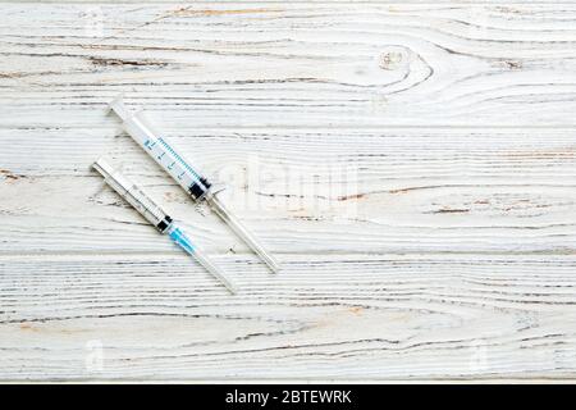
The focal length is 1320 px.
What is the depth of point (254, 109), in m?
0.867
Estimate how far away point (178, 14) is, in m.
0.865
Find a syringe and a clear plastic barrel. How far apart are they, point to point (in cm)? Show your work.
Syringe: at (183, 173), depth ≈ 85.9 cm
Clear plastic barrel: at (131, 194), depth ≈ 86.0 cm
Gap in the image plane ≈ 3.7 cm
Depth gap = 86.0 - 85.9 = 0.1 cm
Straight-line distance = sqrt(gap in the image plane^2 + depth gap^2) = sqrt(3.7^2 + 0.1^2) = 3.7 cm
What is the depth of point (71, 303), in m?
0.870
